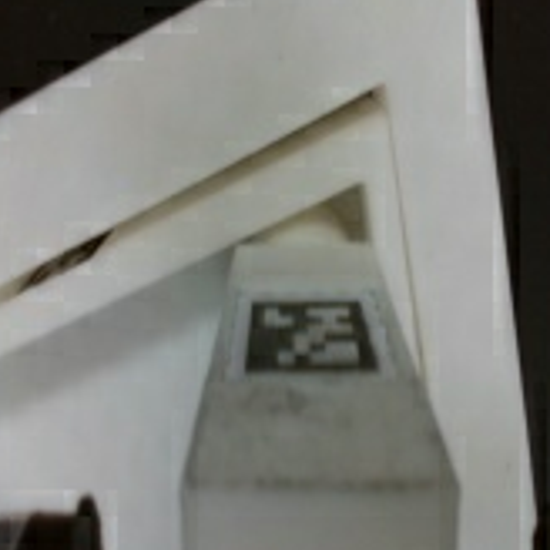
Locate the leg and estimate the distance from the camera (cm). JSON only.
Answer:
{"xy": [316, 437], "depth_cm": 6.6}

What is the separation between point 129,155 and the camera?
11.6 centimetres

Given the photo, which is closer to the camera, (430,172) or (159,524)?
(430,172)

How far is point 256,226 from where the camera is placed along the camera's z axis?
117 millimetres

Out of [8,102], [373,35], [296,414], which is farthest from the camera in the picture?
[8,102]

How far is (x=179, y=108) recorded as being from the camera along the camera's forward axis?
0.11 metres

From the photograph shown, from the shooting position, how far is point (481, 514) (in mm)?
125

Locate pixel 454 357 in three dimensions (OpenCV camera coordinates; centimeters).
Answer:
(4.1, 1.0, 12.0)

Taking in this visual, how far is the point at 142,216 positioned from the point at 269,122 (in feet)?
0.10

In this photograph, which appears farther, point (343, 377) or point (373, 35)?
point (373, 35)

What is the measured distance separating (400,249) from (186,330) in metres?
0.06

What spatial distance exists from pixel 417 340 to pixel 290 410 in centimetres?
5.8

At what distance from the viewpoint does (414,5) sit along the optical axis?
10.9 centimetres

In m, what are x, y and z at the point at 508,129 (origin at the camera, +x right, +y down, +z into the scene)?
(0.061, -0.022, 0.138)

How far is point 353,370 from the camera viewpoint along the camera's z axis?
0.257 feet

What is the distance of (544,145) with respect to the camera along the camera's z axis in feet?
0.45

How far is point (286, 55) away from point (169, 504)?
86 millimetres

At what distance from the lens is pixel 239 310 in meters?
0.10
